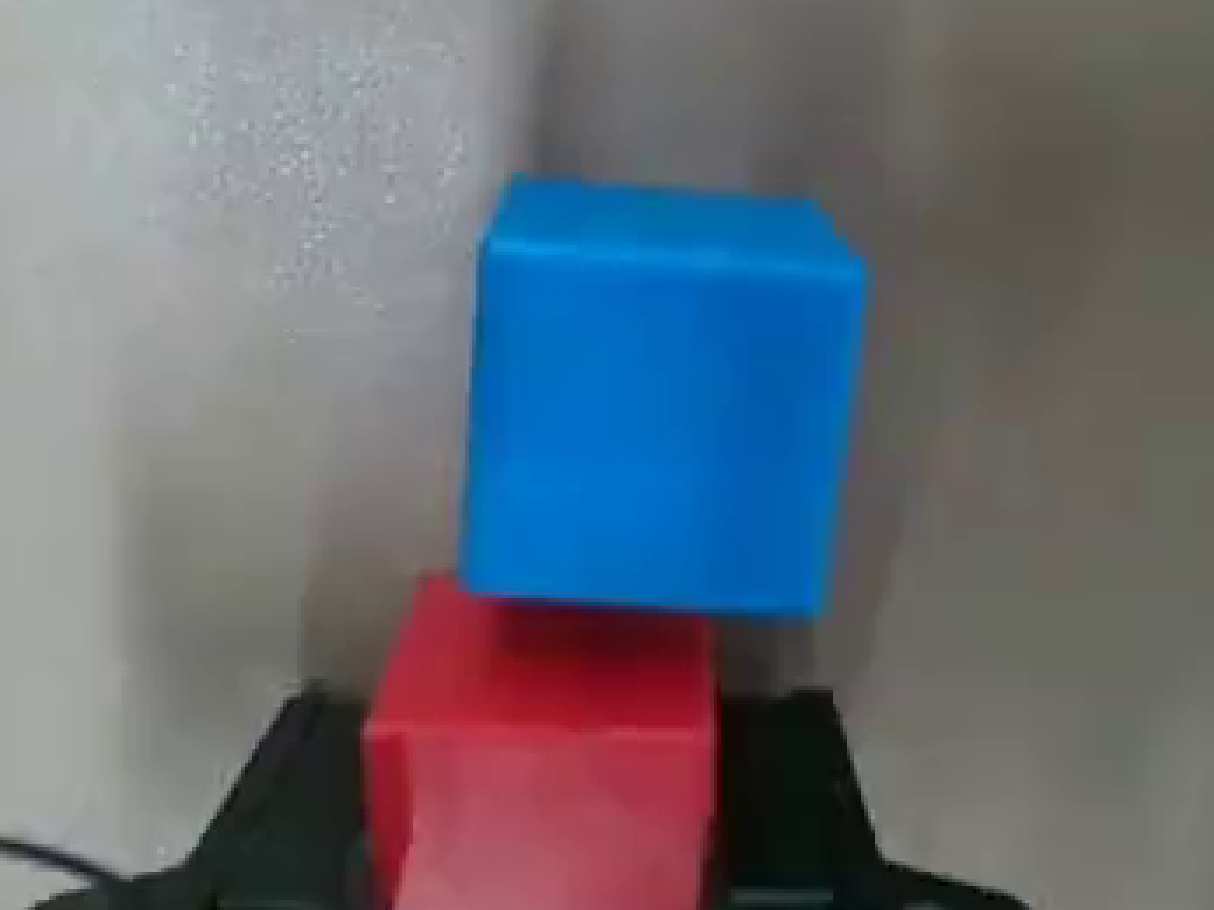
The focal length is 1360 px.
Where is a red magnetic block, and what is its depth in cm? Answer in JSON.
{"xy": [547, 852], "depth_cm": 12.6}
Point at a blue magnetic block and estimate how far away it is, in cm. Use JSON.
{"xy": [655, 407], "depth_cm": 12.6}
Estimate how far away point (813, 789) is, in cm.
12.7
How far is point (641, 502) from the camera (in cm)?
12.8
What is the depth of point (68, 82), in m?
0.150
